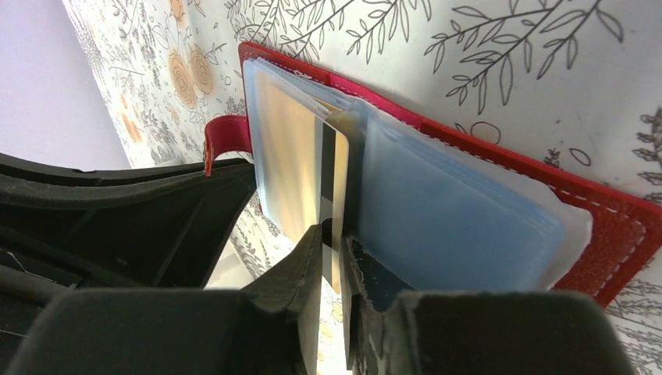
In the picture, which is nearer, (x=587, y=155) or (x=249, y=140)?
(x=587, y=155)

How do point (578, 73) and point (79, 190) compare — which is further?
point (79, 190)

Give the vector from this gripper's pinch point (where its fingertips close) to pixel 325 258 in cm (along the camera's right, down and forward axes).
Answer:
(-0.3, 1.2, 0.3)

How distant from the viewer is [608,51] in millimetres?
64

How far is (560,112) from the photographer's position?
0.074 m

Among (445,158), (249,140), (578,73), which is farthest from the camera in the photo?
(249,140)

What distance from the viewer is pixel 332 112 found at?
114 mm

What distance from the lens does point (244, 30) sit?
153 mm

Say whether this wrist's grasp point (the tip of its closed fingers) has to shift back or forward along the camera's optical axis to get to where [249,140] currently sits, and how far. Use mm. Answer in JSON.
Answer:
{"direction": "forward", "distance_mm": 33}

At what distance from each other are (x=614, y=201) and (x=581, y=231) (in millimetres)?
10

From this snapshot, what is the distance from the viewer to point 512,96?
8.0 cm

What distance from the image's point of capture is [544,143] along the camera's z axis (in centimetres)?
7.9

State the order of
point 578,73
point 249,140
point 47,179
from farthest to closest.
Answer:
point 249,140 > point 47,179 > point 578,73

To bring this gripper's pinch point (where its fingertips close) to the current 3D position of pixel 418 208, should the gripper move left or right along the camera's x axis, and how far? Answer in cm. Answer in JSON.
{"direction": "right", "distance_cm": 2.6}

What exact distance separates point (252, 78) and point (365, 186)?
0.232ft

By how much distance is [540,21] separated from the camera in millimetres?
70

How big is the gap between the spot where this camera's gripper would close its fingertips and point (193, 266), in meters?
0.075

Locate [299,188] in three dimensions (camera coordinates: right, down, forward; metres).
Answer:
(-0.015, -0.001, 0.148)

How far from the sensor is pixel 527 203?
0.250 ft

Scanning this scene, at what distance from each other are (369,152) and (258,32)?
0.080 metres

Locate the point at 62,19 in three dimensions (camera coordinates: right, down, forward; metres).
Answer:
(-0.387, -0.245, 0.476)

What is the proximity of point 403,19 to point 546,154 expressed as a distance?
0.170 ft

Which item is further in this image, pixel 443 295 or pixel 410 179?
pixel 410 179

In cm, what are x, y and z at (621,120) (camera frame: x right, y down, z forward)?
(5.8, -1.4, 6.7)

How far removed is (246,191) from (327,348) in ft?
0.423

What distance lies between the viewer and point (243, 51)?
157mm

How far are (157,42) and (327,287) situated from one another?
0.694ft
